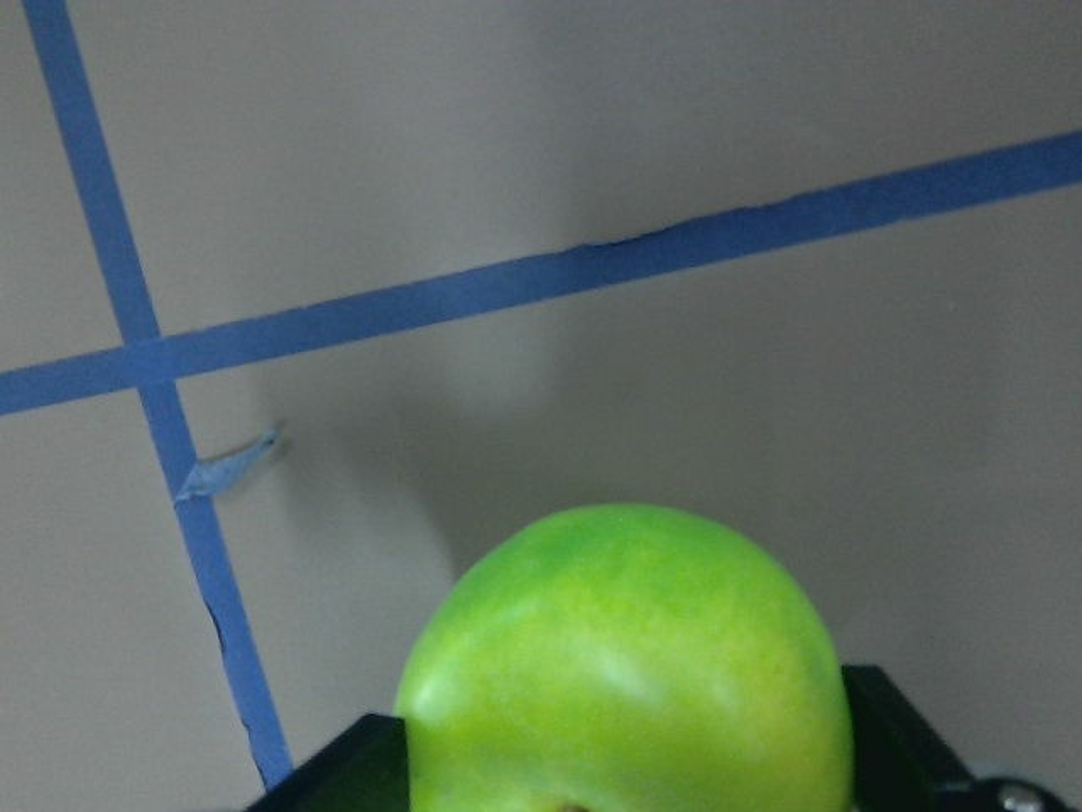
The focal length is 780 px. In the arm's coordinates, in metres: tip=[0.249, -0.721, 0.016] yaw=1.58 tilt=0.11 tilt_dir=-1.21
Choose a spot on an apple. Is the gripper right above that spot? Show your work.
Apple: at (626, 660)
Spot straight below the gripper: (606, 690)
Error right in the image ≈ 0.004 m
Error up in the image ≈ 0.019 m
Image right, in the arm's axes = (cos(yaw), sin(yaw)) = (cos(1.58), sin(1.58)) = (-0.009, 1.000)
Image up, in the arm's axes = (-sin(yaw), cos(yaw)) = (-1.000, -0.009)
Move = error right × image right + error up × image up = 0.004 × (-0.009, 1.000) + 0.019 × (-1.000, -0.009) = (-0.019, 0.004) m
New position = tip + move = (0.249, -0.721) + (-0.019, 0.004) = (0.230, -0.717) m
Length of the move = √((-0.019)² + 0.004²) = 0.019 m
Lined up (within 0.02 m)? 0.019 < 0.02, so yes
